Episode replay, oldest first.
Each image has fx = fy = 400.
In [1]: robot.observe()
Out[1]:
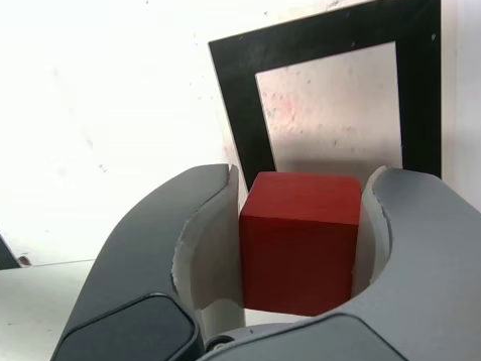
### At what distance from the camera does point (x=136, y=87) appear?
About 0.196 m.

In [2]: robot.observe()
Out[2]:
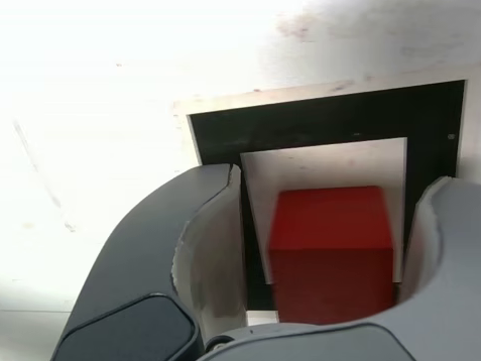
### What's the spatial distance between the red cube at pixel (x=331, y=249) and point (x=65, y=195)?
About 0.129 m.

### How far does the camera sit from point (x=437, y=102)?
About 0.136 m.

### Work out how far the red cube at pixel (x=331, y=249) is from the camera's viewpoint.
About 0.126 m.

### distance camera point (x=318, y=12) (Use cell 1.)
About 0.170 m.

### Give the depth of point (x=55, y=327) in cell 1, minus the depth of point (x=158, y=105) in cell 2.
0.135 m.

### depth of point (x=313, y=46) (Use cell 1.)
About 0.176 m.

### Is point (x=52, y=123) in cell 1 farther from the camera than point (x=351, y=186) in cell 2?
Yes.

